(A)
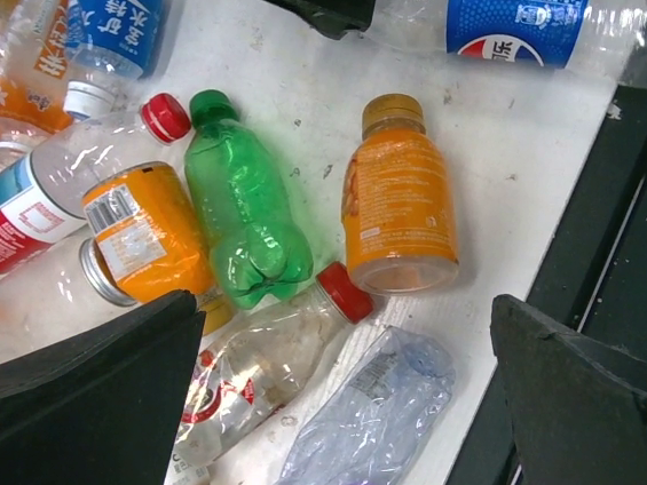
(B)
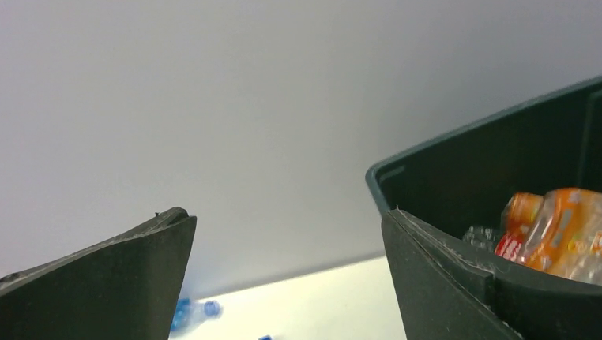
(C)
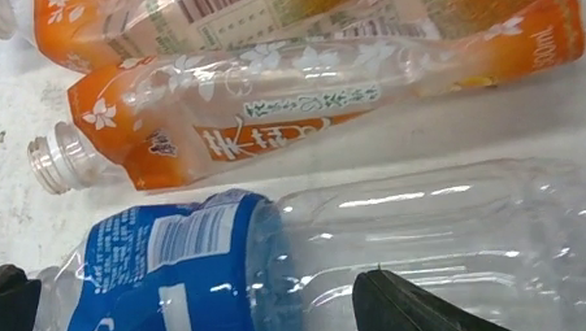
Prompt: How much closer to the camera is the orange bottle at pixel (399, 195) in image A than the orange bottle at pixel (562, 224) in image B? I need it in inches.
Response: 2.6 inches

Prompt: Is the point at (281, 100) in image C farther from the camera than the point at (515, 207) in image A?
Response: No

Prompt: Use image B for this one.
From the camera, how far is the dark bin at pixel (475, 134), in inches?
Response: 15.6 inches

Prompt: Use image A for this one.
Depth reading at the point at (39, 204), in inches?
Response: 13.9 inches

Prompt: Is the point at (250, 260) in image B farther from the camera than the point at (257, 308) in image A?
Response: Yes

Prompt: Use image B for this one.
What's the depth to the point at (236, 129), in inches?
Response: 21.2 inches

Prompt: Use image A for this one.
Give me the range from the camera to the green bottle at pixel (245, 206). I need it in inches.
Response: 11.9 inches

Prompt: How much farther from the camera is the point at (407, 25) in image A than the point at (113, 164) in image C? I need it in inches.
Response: 2.9 inches

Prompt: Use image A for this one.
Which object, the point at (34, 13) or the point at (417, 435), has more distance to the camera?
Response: The point at (34, 13)

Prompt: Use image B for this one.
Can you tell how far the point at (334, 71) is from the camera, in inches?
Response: 19.0 inches

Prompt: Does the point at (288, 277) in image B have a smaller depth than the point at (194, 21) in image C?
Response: No

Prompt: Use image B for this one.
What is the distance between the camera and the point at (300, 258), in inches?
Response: 28.5 inches

